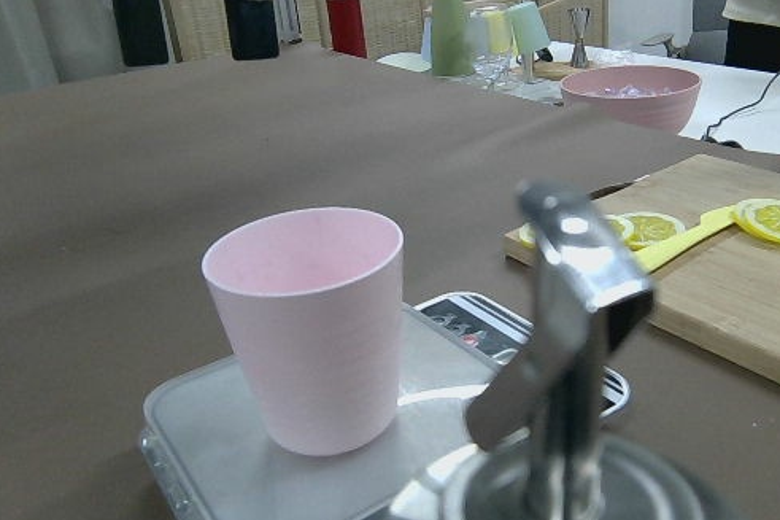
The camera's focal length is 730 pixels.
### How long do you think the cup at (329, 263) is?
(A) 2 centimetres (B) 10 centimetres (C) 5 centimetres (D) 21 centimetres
(B) 10 centimetres

